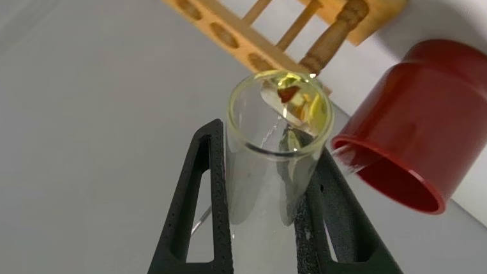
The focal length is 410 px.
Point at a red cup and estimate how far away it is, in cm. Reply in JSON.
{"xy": [417, 131], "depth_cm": 23.5}
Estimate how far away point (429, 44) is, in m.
0.262
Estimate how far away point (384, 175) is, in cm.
30.2
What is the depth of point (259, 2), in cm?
28.6
